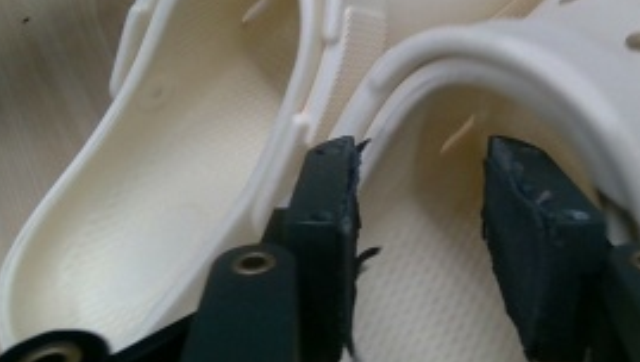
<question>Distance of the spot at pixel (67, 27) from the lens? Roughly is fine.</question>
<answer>Approx. 321 mm</answer>
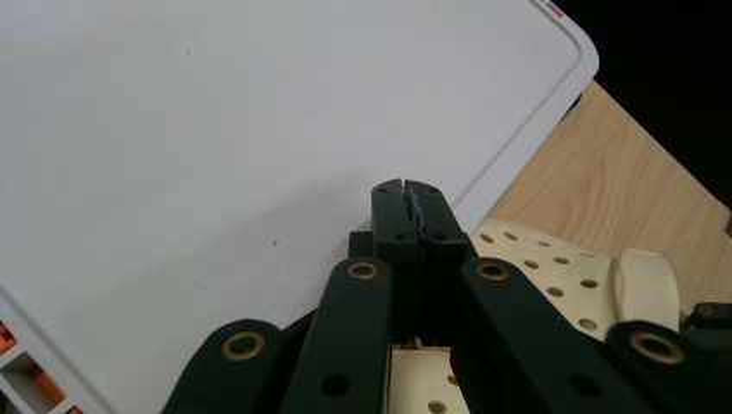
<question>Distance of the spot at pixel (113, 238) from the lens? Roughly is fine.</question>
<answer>Approx. 88 mm</answer>
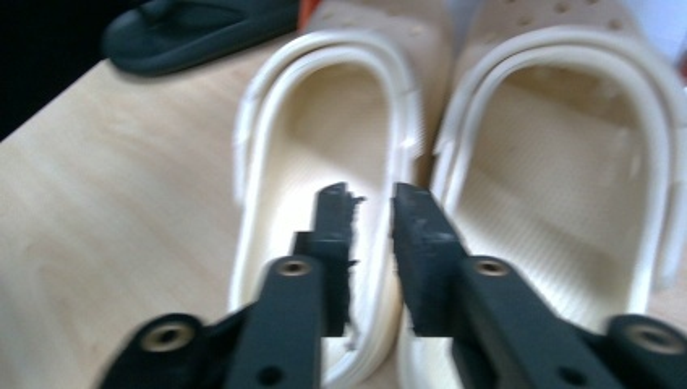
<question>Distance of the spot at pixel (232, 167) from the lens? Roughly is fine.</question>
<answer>Approx. 276 mm</answer>
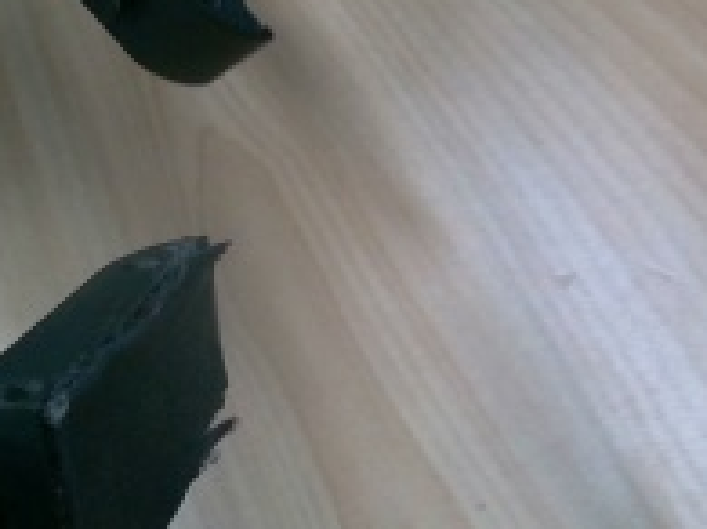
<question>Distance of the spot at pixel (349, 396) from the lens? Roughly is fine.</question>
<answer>Approx. 184 mm</answer>
